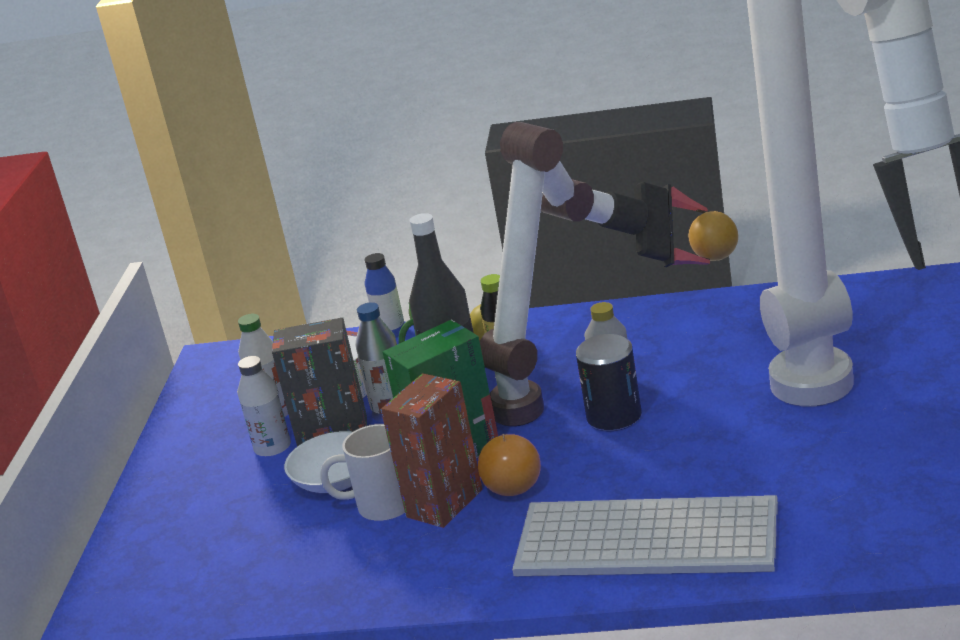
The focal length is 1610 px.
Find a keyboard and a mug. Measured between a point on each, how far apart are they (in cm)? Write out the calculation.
Keyboard: pixel (649, 536), depth ≈ 188.0 cm
Mug: pixel (368, 474), depth ≈ 199.8 cm
Offset across the image ≈ 34.2 cm
Depth offset = 199.8 - 188.0 = 11.8 cm
Total distance = sqrt(offset across the image^2 + depth offset^2) = sqrt(34.2^2 + 11.8^2) = 36.2 cm
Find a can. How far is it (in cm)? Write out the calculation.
Location: (609, 382)
Edge pixels: (601, 335), (617, 430)
Apparent size = sqrt((617 - 601)^2 + (430 - 335)^2) = 96 px
Actual size ≈ 12.6 cm
Depth = focal length * actual size / apparent size = 1610 * 12.6 / 96 = 211.3 cm
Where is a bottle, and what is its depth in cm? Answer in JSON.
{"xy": [383, 291], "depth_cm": 240.5}
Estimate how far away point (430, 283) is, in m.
2.097
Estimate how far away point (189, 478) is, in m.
2.194
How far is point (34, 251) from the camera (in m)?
3.686
